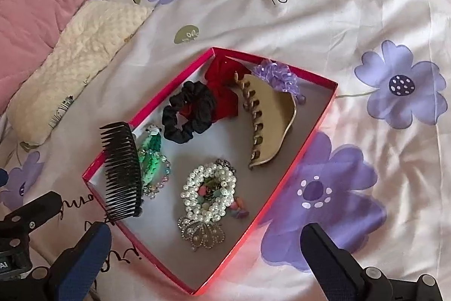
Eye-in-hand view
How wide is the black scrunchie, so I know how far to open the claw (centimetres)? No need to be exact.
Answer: Maybe 8 cm.
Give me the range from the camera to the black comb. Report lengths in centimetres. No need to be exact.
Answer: It's about 26 cm away.
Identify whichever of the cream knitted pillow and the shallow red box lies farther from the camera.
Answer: The cream knitted pillow is farther.
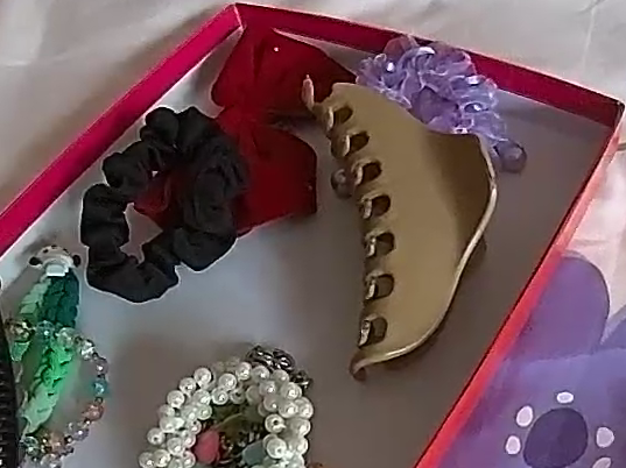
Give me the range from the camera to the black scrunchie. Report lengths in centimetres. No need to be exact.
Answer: It's about 29 cm away.
